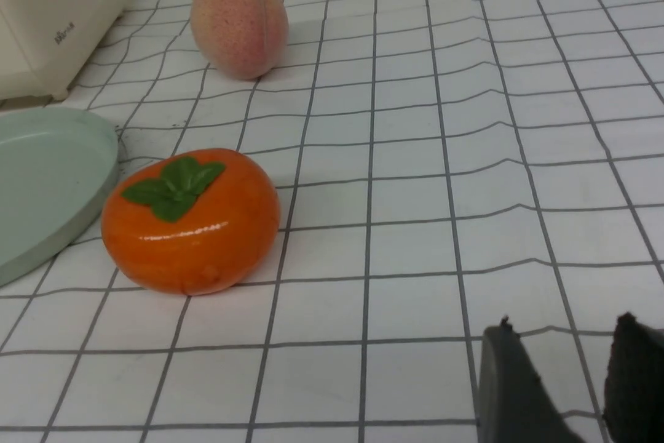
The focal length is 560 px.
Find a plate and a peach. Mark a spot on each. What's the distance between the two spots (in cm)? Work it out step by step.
Plate: at (28, 165), depth ≈ 40.8 cm
Peach: at (238, 26), depth ≈ 40.5 cm
Gap across the image ≈ 18.3 cm
Depth gap = 40.8 − 40.5 = 0.3 cm
Distance = √(gap across the image² + depth gap²) = √(18.3² + 0.3²) = 18.3 cm
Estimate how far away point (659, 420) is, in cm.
9.2
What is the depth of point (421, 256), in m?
0.29
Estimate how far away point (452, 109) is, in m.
0.38
